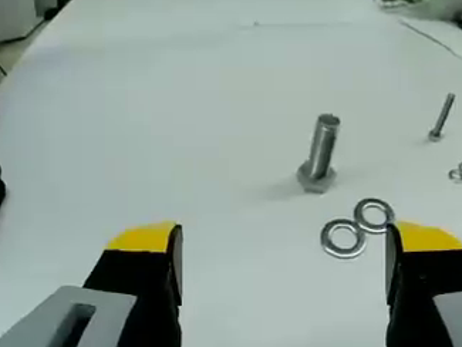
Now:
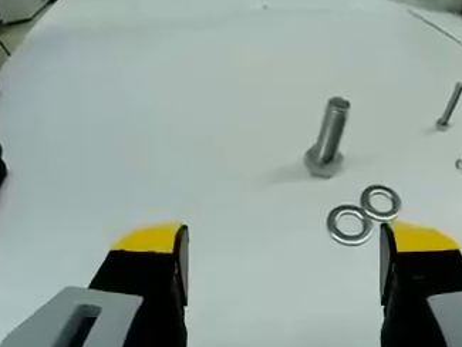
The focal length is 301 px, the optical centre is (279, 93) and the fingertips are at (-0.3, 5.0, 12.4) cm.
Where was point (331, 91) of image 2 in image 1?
[321, 109]
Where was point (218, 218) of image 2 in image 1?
[214, 231]
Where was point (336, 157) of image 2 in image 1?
[328, 172]
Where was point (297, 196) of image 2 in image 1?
[291, 213]
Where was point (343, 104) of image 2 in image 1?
[333, 121]
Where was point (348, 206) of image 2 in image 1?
[342, 220]
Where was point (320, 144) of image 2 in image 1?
[312, 160]
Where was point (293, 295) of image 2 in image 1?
[289, 307]
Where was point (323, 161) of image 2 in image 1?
[315, 177]
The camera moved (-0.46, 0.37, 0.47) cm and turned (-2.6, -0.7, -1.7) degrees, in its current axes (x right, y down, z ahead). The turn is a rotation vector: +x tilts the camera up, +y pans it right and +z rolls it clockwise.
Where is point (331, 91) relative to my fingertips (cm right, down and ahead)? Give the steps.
In image 1: (321, 109)
Lens distortion: small
With the camera's turn undone = (321, 109) rotated by (2.6, 0.7, 1.7) degrees = (324, 97)
Parallax in x = 324 - 331 = -7 px, too small to triangulate
Estimated depth ≈ 36.0 cm
Right of the camera ≈ 6.4 cm
Down from the camera ≈ -0.3 cm
From the fingertips = (right, down, depth) - fingertips = (6.4, -0.3, 36.0) - (-0.3, 5.0, 12.4) = (6.7, -5.3, 23.6) cm
Is that point where the fingertips would close? no
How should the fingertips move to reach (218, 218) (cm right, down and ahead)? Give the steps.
In image 1: (214, 231)
Lens distortion: too large to triangulate
Estimated depth ≈ 20.4 cm
Right of the camera ≈ -4.5 cm
Down from the camera ≈ 9.1 cm
From the fingertips = (right, down, depth) - fingertips = (-4.5, 9.1, 20.4) - (-0.3, 5.0, 12.4) = (-4.2, 4.1, 8.0) cm
Is that point where the fingertips would close? no
